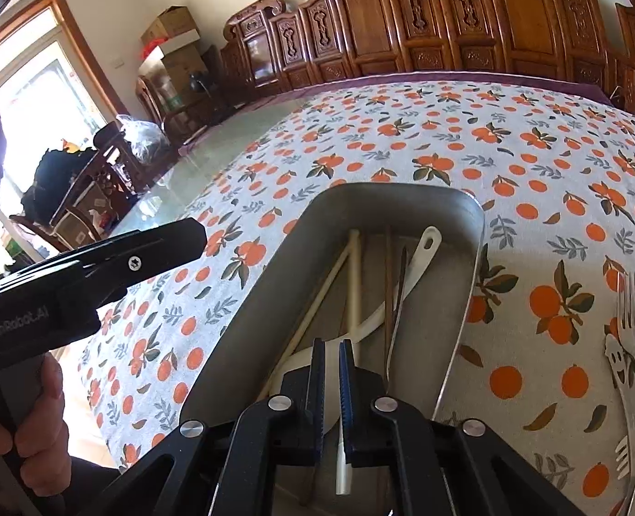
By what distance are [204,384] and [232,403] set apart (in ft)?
0.091

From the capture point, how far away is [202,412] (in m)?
0.137

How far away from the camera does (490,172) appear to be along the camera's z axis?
0.787 ft

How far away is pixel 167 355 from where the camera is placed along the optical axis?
0.779ft

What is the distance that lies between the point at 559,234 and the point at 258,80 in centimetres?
180.3

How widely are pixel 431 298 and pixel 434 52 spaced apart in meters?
1.206

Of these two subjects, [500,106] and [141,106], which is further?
[141,106]

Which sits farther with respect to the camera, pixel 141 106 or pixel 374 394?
pixel 141 106

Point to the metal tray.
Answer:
(464,290)

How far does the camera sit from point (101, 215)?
1.117 meters

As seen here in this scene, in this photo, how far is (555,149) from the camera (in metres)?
0.230

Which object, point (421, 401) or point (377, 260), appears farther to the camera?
point (377, 260)

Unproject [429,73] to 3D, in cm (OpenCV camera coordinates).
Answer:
(43.3, -75.1, 89.1)

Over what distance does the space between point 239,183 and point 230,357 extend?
0.327m

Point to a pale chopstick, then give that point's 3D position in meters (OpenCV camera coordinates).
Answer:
(354, 290), at (0.026, 0.023, 0.199)

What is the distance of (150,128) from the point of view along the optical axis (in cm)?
147.5

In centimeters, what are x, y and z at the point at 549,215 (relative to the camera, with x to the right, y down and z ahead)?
(19.8, -4.1, 18.1)

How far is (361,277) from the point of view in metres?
0.211

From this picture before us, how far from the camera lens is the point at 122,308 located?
1.096ft
